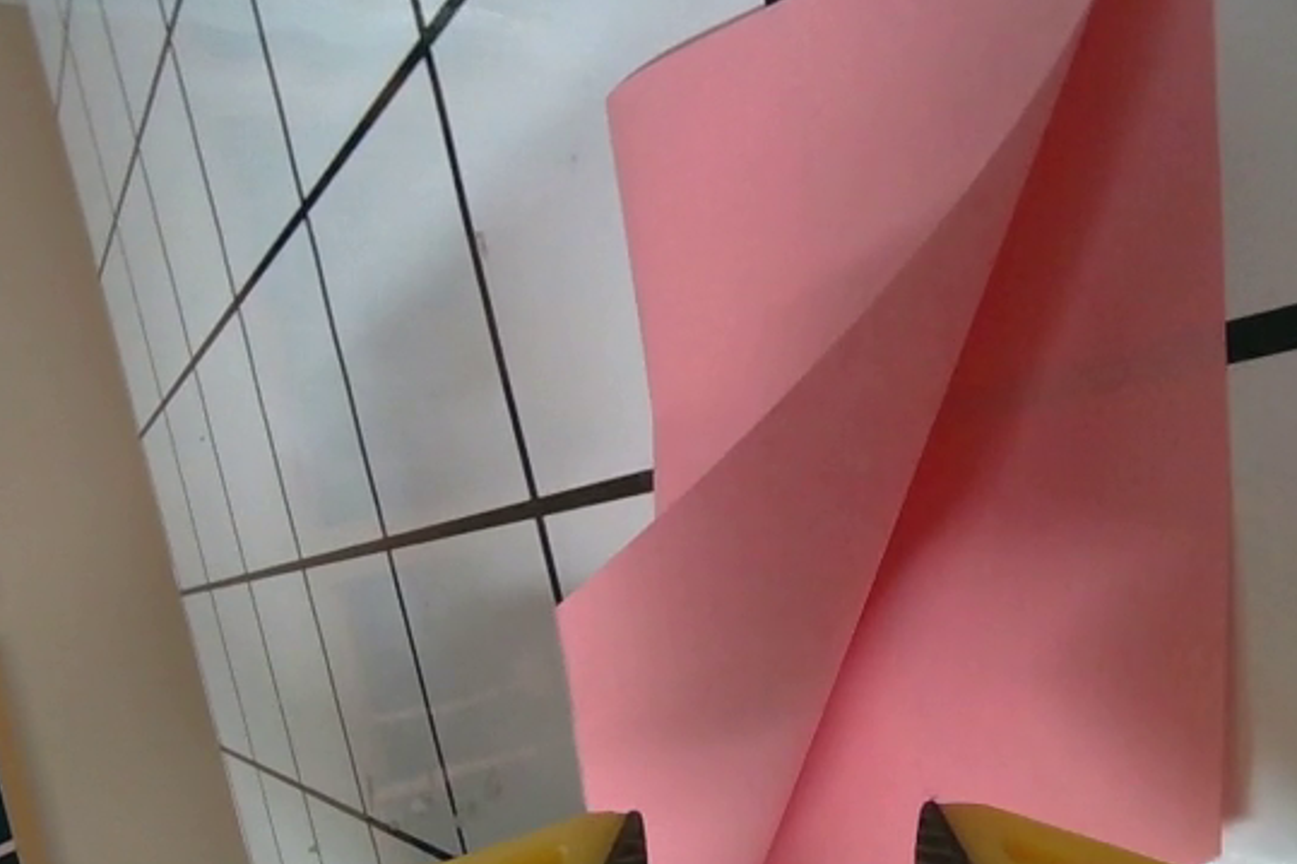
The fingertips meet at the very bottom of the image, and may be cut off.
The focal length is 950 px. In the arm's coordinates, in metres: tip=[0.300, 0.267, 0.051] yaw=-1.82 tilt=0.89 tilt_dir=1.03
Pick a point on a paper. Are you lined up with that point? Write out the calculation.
Paper: at (925, 573)
Spot straight below the gripper: (1019, 733)
Gap right in the image: about -0.015 m
Gap up in the image: about 0.017 m
Image right, in the arm's axes = (cos(yaw), sin(yaw)) = (cos(-1.82), sin(-1.82)) = (-0.247, -0.969)
Image up, in the arm's axes = (-sin(yaw), cos(yaw)) = (0.969, -0.247)
Move = gap right * image right + gap up * image up = -0.015 * (-0.247, -0.969) + 0.017 * (0.969, -0.247) = (0.020, 0.010) m
Target = tip + move = (0.300, 0.267) + (0.020, 0.010) = (0.320, 0.277) m
Distance to move = sqrt(0.020^2 + 0.010^2) = 0.022 m
Lined up (within 0.02 m)? 0.022 >= 0.02, so no
